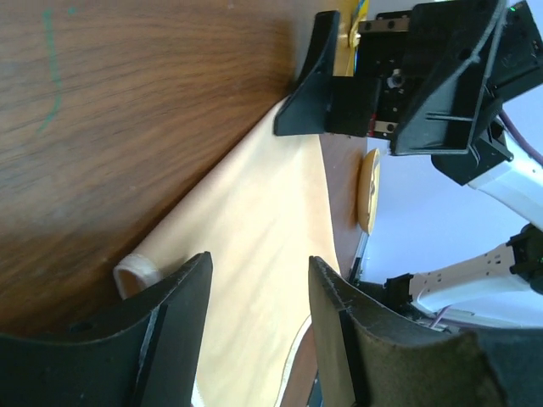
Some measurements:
The distance between the lens and point [126, 209] is 13 centimetres.
Straight-line distance, point [329, 91] to the napkin near [254, 203]: 13 centimetres.
A string stretched from point [126, 209] to point [426, 15] would measure 24 centimetres.
Point [432, 252] and point [483, 54] sit about 80 centimetres from each other.
Of the napkin near [254, 203] and point [25, 65], the one farther from the camera is the napkin near [254, 203].
In the comparison between point [483, 54] and point [432, 252], the closer to the camera is point [483, 54].
Between point [426, 15] and point [496, 165], the one that comes first in depth is point [426, 15].
